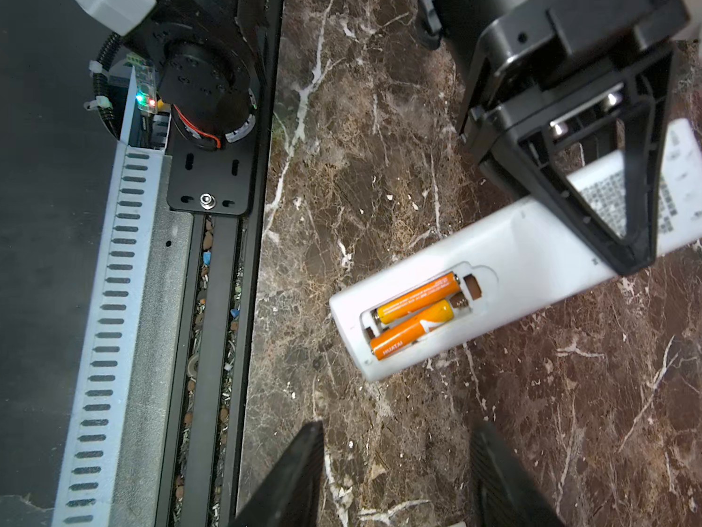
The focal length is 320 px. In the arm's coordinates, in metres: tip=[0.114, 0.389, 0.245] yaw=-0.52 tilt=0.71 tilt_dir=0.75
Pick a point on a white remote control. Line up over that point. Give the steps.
White remote control: at (523, 255)
Where the gripper would land: (332, 363)
Offset right in the image: about 0.070 m
Offset up in the image: about 0.062 m
Image right, in the arm's axes = (cos(yaw), sin(yaw)) = (cos(-0.52), sin(-0.52)) = (0.868, -0.497)
Image up, in the arm's axes = (-sin(yaw), cos(yaw)) = (0.497, 0.868)
Move = offset right * image right + offset up * image up = 0.070 * (0.868, -0.497) + 0.062 * (0.497, 0.868) = (0.092, 0.019) m
Goal = tip + move = (0.114, 0.389) + (0.092, 0.019) = (0.206, 0.408) m
Length of the move = sqrt(0.092^2 + 0.019^2) = 0.094 m
Lined up before the move (within 0.02 m)? 0.094 >= 0.02, so no
